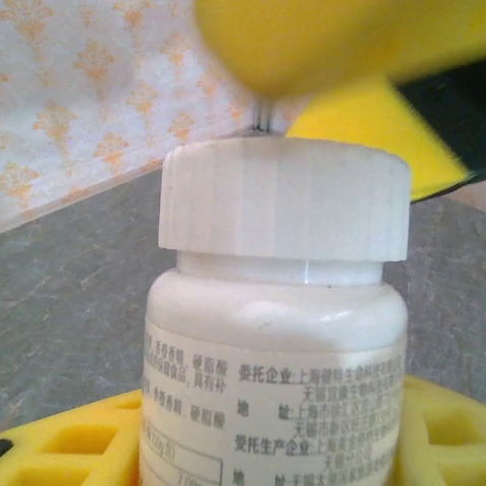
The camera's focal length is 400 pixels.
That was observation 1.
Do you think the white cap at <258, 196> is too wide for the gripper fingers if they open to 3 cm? no
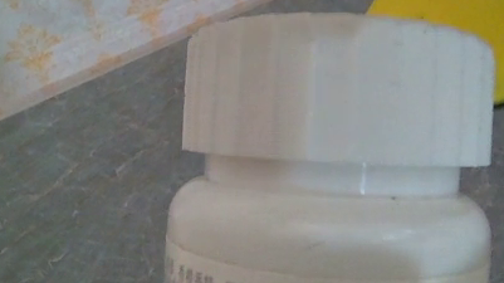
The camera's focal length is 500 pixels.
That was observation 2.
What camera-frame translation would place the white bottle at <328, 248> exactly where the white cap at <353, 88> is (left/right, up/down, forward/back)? right by 0.3 cm, then up by 1.6 cm, then forward by 0.1 cm
